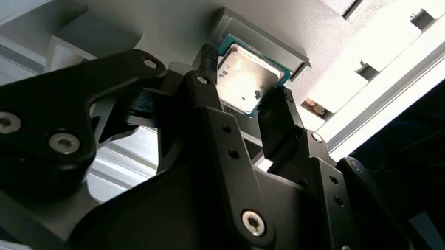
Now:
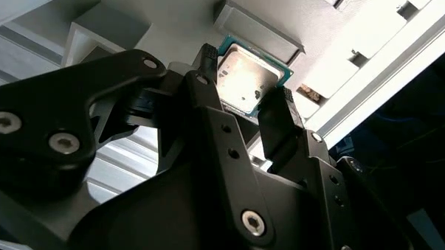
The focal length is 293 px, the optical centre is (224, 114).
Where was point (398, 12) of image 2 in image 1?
[412, 21]
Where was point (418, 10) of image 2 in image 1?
[434, 20]
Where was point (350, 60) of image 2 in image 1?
[359, 72]
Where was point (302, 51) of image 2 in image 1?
[307, 64]
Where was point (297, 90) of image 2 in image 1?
[302, 104]
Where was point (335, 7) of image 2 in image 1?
[344, 17]
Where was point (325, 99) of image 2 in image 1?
[331, 114]
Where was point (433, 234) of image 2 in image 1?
[435, 238]
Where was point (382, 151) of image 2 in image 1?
[383, 154]
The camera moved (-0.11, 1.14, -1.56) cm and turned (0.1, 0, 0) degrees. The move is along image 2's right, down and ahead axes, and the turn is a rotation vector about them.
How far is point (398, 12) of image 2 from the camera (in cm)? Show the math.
Match in image 1: (412, 21)
Lens distortion: small
Corrected for the turn = (412, 21) rotated by (-0.1, 0, 0) degrees = (412, 22)
Shift in x = 412 - 398 = 14 px
Pixels from centre = 412 - 224 = 188 px
Depth = (focal length * move right - pixels from centre * move ahead) / shift = (293 * (-0.11) - 188 * (-1.56)) / 14 = (-32.23 - (-293.28)) / 14 = 261.05 / 14 = 18.6 cm
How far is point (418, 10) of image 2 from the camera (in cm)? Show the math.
Match in image 1: (434, 20)
Lens distortion: small
Corrected for the turn = (434, 20) rotated by (-0.1, 0, 0) degrees = (434, 21)
Shift in x = 434 - 418 = 16 px
Pixels from centre = 434 - 224 = 210 px
Depth = (focal length * move right - pixels from centre * move ahead) / shift = (293 * (-0.11) - 210 * (-1.56)) / 16 = (-32.23 - (-327.6)) / 16 = 295.37 / 16 = 18.5 cm
